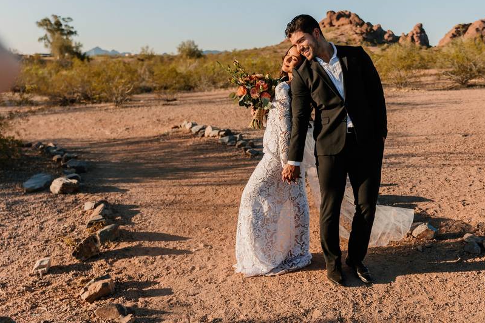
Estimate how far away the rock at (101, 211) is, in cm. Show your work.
Edges: (90, 214), (113, 214)
Physical span ≈ 29.8 cm
Span in the image = 113 - 90 = 23 px
Focal length ≈ 440 px
Distance = focal length × physical span / span in the image = 440 × 29.8 / 23 = 570.1 cm
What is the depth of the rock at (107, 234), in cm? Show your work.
Edges: (96, 235), (119, 226)
Physical span ≈ 27.7 cm
Span in the image = √((119 - 96)² + (235 - 226)²) = 25 px
Distance = focal length × physical span / span in the image = 440 × 27.7 / 25 = 487.5 cm
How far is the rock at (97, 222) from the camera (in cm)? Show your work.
Edges: (86, 224), (106, 220)
Physical span ≈ 25.6 cm
Span in the image = √((106 - 86)² + (224 - 220)²) = 20 px
Distance = focal length × physical span / span in the image = 440 × 25.6 / 20 = 563.2 cm
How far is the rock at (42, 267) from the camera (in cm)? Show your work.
Edges: (33, 266), (50, 266)
Physical span ≈ 17.3 cm
Span in the image = 50 - 33 = 17 px
Distance = focal length × physical span / span in the image = 440 × 17.3 / 17 = 447.8 cm
